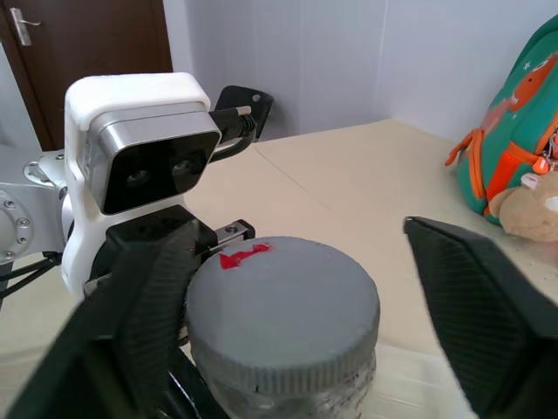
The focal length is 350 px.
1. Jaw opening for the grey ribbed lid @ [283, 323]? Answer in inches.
1.8
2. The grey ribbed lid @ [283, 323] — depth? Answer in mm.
80
